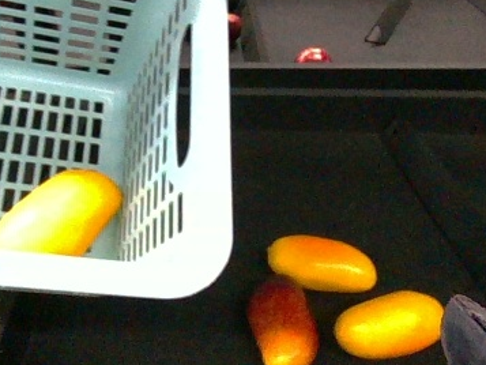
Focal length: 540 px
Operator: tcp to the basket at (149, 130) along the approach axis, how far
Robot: Something like 32.2 centimetres.
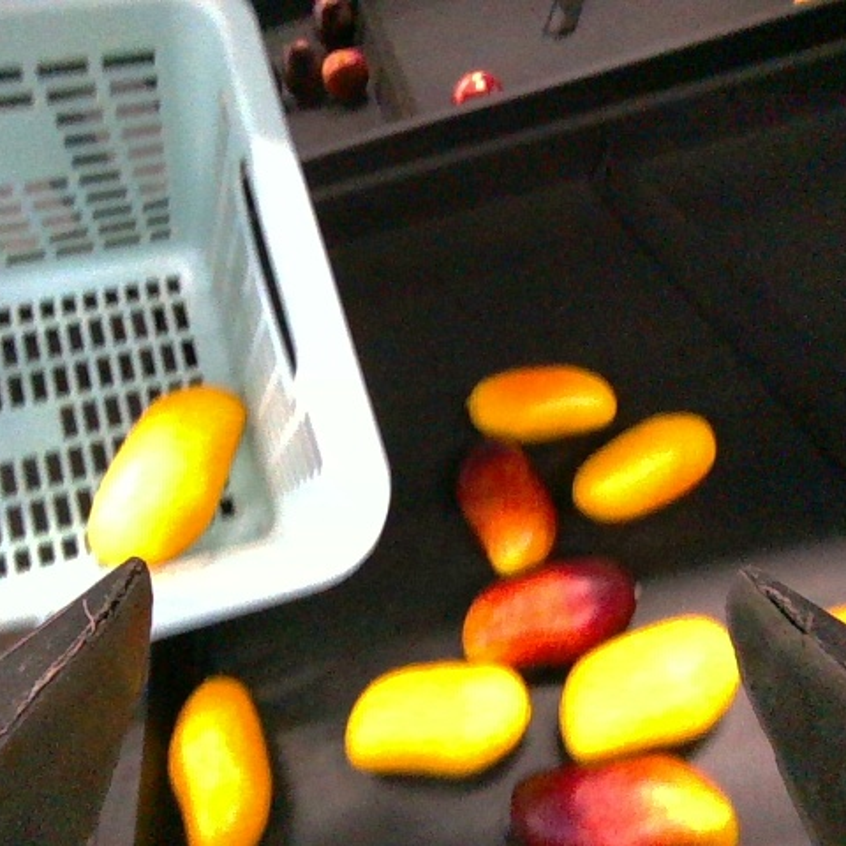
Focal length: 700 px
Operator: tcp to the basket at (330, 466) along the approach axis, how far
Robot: Something like 14.4 centimetres.
